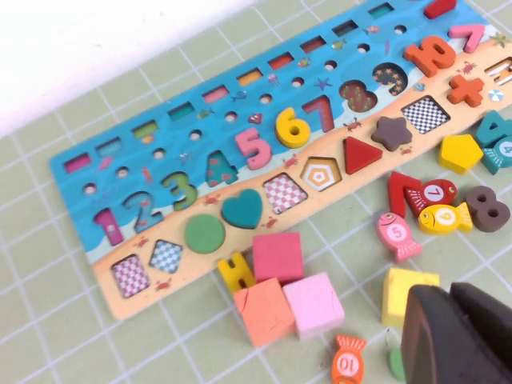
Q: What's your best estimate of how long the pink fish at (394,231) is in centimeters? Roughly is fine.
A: I'd guess 4 cm.
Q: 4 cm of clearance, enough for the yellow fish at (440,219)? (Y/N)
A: Y
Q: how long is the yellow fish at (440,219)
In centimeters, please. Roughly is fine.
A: Estimated 4 cm.
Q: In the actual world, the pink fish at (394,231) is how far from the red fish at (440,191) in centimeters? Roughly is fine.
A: approx 5 cm
